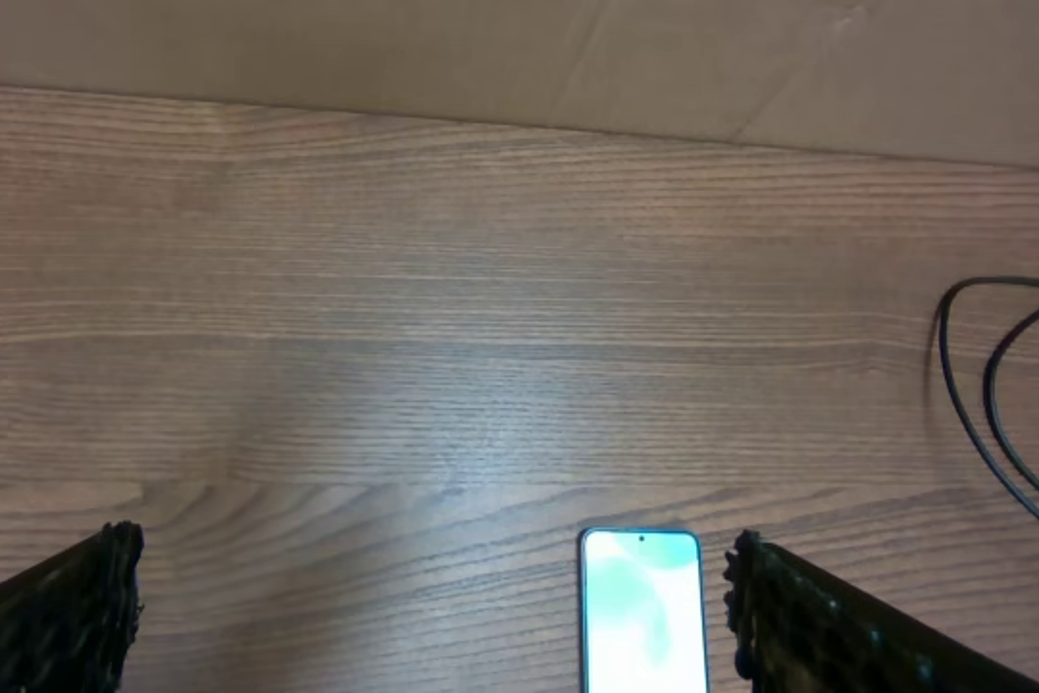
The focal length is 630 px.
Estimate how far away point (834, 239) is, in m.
0.465
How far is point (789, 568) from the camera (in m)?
0.084
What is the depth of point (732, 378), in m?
0.426
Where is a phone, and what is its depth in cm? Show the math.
Location: (641, 576)
Opposite edges: (581, 611), (702, 609)
Size in the image = sqrt((702 - 581)^2 + (611 - 609)^2) = 121 px
Actual size: about 7.6 cm
Distance = focal length * actual size / size in the image = 630 * 7.6 / 121 = 39.6 cm
